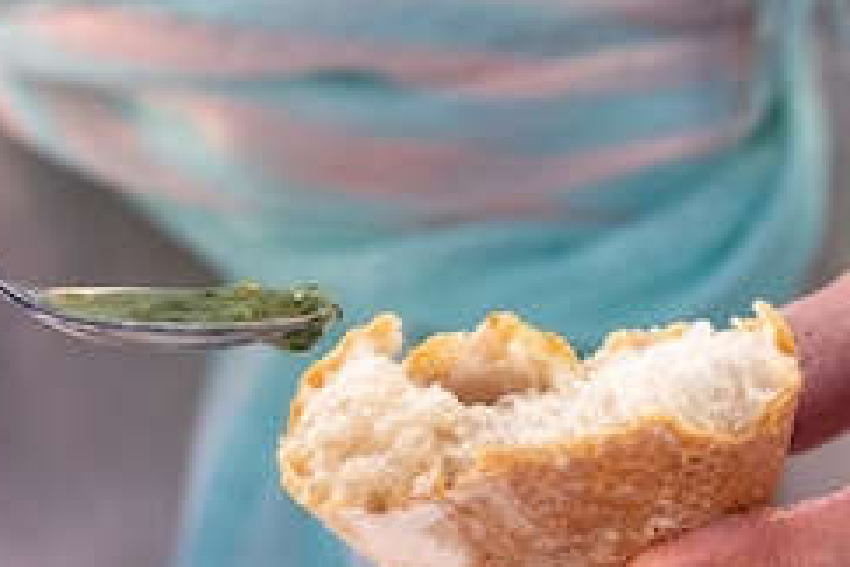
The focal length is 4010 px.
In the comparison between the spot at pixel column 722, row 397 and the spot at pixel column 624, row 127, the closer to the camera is the spot at pixel column 722, row 397.
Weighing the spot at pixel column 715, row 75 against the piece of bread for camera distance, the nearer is the piece of bread.
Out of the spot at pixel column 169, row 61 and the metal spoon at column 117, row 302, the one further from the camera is the spot at pixel column 169, row 61.
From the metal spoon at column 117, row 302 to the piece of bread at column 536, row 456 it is 73 millimeters.
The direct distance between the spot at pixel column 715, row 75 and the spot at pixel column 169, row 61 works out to 119 millimeters.
